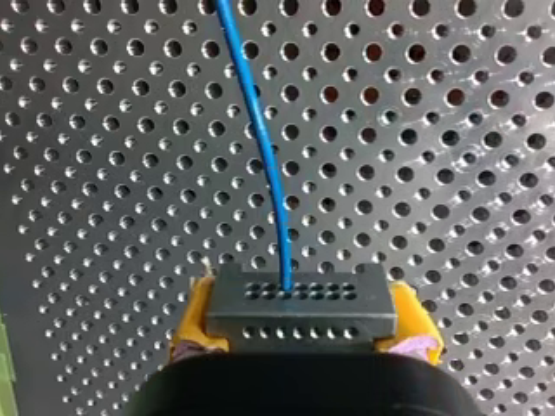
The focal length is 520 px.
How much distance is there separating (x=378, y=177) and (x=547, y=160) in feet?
0.27

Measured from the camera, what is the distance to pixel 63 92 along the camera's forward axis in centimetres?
29.1

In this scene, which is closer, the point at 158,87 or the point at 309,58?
the point at 309,58

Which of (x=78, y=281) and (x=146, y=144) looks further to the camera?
(x=78, y=281)

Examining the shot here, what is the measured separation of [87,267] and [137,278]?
1.28 inches

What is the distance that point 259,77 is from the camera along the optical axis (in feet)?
0.87

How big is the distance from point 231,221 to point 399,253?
98mm

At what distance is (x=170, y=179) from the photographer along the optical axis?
303 millimetres

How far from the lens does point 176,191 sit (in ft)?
0.99

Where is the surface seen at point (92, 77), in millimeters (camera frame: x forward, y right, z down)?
(284, -98, -69)

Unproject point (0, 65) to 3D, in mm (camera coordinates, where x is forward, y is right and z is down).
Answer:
(291, -150, -77)

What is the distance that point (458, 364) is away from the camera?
0.32m

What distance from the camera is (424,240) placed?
0.932 ft

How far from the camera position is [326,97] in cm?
26.7

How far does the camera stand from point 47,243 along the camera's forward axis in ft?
1.10

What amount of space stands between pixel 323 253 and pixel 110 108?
143 millimetres

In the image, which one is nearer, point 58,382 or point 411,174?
point 411,174
